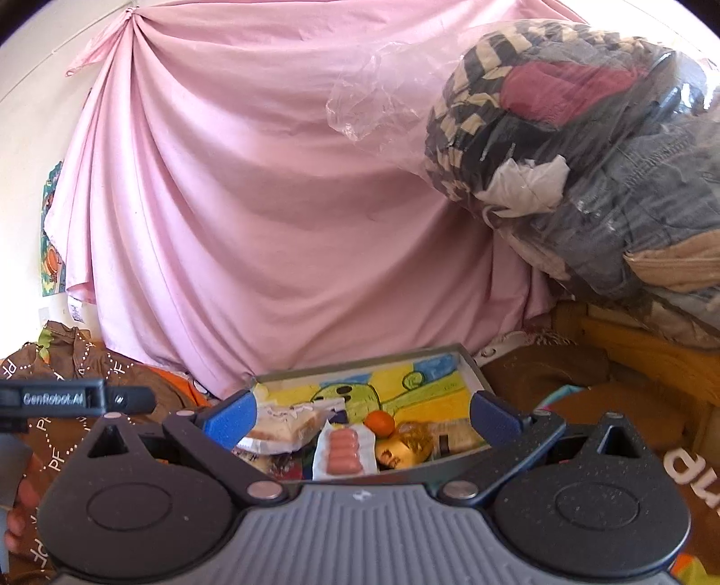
I'd like the distance from the camera to the yellow-and-green cartoon drawing at (443, 391). Report lengths in m. Use a full sentence.

As far as I can tell, the yellow-and-green cartoon drawing at (443, 391) is 0.45 m from the camera.

I'd like the distance from the camera to the small orange fruit at (379, 423). Report lengths in m. Use a full sentence.

As far as I can tell, the small orange fruit at (379, 423) is 0.37 m from the camera.

I'd like the distance from the camera to the gold foil wrapper at (407, 446). Report lengths in m. Use a full sentence.

As far as I can tell, the gold foil wrapper at (407, 446) is 0.34 m from the camera.

I'd like the distance from the camera to the pink draped sheet at (279, 216). Report lengths in m. Use a full sentence.

As far as I can tell, the pink draped sheet at (279, 216) is 0.54 m from the camera.

